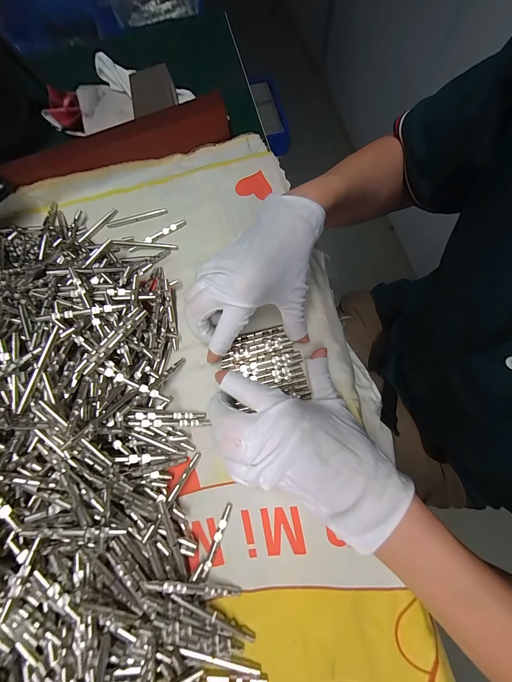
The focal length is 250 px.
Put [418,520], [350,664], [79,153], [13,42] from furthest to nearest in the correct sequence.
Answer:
[13,42] → [79,153] → [350,664] → [418,520]

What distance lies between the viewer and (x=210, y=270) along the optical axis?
0.21 metres

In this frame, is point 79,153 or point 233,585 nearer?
point 233,585

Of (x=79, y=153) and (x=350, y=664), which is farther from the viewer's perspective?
(x=79, y=153)

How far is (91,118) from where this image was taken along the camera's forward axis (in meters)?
0.31

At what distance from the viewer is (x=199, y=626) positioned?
0.18 meters

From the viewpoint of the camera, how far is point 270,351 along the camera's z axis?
0.781ft

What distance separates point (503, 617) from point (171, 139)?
46.8cm

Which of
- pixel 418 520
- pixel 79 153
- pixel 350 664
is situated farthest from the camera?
pixel 79 153

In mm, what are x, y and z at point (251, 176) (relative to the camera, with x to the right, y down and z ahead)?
(-6, -189, 292)

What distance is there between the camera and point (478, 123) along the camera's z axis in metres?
0.18

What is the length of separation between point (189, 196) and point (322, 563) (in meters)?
0.37

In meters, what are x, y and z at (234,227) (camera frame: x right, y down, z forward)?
(-0.024, -0.123, 0.276)

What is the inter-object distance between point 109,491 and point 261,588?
0.14m

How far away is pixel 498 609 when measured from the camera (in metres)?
0.15

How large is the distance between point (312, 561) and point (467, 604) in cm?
9.5

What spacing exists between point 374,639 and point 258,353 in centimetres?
22.5

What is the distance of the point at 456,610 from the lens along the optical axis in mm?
152

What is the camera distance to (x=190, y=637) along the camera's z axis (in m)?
0.18

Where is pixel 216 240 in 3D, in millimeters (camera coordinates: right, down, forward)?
(-42, -108, 275)

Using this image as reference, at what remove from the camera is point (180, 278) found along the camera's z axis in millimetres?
264

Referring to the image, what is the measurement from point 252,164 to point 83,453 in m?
0.33

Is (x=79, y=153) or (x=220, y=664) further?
(x=79, y=153)
